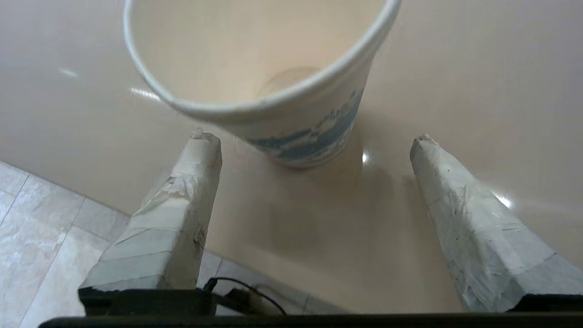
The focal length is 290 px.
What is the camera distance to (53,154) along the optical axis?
200 millimetres

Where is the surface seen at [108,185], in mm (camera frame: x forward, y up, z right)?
(190, -14, -120)

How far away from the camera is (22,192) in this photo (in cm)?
131.8

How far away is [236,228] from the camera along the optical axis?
169 millimetres

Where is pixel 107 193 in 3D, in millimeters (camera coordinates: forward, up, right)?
(190, -19, -120)

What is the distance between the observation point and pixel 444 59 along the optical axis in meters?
0.167

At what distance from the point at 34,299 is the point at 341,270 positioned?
1582mm

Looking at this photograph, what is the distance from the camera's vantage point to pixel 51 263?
1.208 m

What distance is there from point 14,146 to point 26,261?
1.451 metres

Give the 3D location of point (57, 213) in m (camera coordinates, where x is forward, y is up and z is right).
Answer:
(1.253, -0.215, -1.010)

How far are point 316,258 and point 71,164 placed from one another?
0.571ft

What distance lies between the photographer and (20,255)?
1.245 metres

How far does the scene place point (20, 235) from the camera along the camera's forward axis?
1.265m

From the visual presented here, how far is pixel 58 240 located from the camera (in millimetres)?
1219

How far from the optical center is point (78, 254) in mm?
1189
